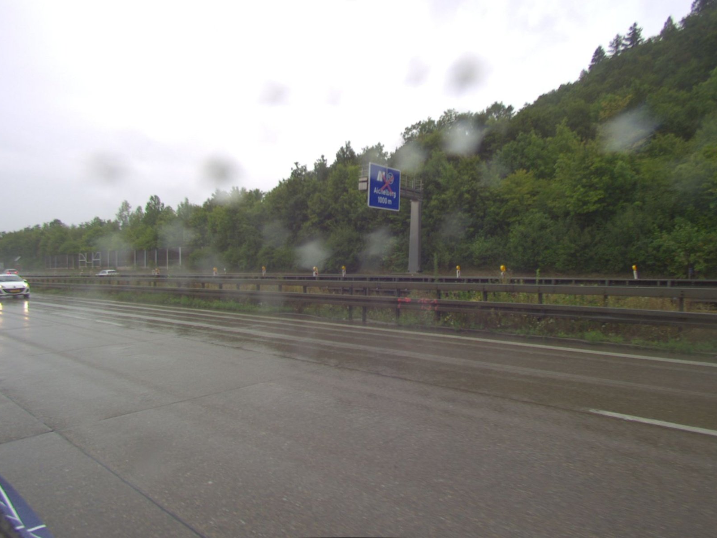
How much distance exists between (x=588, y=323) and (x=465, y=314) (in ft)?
9.24

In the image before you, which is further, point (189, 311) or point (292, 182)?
point (292, 182)

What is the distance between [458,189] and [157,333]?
1376 inches

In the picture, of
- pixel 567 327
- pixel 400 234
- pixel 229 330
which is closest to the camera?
pixel 567 327

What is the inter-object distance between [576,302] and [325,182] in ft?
161

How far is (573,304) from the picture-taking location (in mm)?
9660

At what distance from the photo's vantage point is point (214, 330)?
11.0 metres

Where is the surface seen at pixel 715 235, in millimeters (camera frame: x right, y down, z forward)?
(21651, -1999, 27325)

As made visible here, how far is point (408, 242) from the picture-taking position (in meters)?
42.2

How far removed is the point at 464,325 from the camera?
428 inches

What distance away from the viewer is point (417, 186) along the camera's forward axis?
116ft

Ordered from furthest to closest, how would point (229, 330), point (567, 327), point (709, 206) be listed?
1. point (709, 206)
2. point (229, 330)
3. point (567, 327)

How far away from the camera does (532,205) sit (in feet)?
126

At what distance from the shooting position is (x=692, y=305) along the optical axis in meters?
8.91

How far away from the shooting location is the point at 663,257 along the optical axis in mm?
28884

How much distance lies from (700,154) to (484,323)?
93.9 ft

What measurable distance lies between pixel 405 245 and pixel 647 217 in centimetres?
1931

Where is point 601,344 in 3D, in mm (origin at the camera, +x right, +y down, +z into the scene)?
(4831, 1467, 8961)

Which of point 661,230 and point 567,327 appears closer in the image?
point 567,327

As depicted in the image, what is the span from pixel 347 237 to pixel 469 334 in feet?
119

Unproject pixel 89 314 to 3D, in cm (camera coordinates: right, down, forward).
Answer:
(-951, 157, 1571)

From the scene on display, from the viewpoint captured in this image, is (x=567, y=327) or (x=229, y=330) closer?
(x=567, y=327)

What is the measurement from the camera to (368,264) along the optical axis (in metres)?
45.8
